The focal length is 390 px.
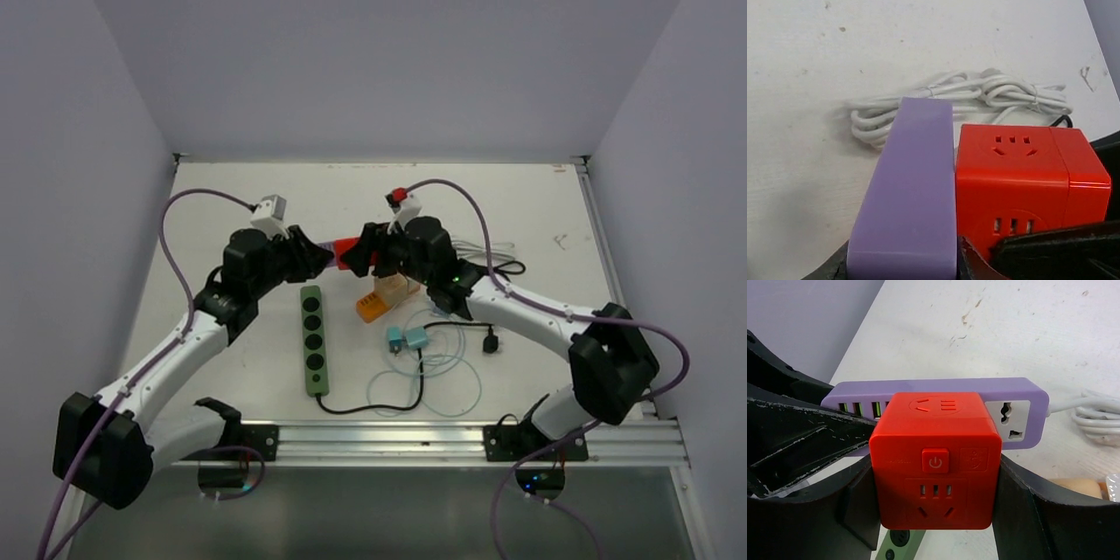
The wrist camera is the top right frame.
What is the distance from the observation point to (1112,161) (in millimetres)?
201

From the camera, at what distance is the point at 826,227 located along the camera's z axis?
325 millimetres

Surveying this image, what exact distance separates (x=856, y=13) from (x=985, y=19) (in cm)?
20.7

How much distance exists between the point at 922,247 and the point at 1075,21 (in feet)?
2.312

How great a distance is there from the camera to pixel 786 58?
1.170 ft

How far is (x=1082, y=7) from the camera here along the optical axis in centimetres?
75.2

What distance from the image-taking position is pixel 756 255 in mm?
286

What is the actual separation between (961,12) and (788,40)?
0.825 feet

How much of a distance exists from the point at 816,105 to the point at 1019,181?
0.260 metres

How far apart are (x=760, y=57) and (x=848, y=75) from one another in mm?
82

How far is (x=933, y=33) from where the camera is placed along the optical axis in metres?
0.483

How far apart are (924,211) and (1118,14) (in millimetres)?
790

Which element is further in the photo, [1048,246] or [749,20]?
[749,20]

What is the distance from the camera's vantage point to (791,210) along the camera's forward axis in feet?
1.026

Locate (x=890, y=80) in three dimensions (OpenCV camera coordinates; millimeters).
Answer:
(-46, -63, 420)

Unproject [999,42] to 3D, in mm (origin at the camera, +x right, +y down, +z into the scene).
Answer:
(93, -135, 557)

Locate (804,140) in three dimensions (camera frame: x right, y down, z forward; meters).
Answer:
(-0.114, 0.001, 0.340)

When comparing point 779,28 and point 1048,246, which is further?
point 779,28

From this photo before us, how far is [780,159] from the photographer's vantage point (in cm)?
32.2

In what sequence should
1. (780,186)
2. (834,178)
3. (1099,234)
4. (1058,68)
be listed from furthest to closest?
(1058,68)
(834,178)
(780,186)
(1099,234)

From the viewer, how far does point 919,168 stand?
0.149m

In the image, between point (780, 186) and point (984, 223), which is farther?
point (780, 186)

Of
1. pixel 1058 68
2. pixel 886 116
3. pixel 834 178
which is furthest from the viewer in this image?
pixel 1058 68
